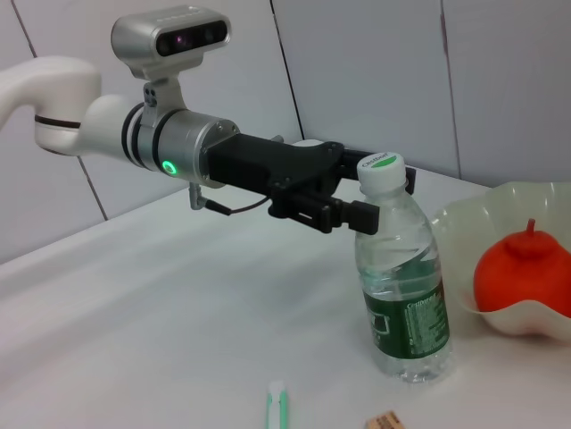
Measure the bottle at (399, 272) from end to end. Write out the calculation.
Physical size ≈ 17.9 cm
Edge pixels: (377, 154), (420, 381)
Size in pixels = √((420 − 377)² + (381 − 154)²) = 231 px
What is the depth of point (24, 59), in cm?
76.5
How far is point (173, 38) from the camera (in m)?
0.383
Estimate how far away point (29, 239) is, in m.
0.837
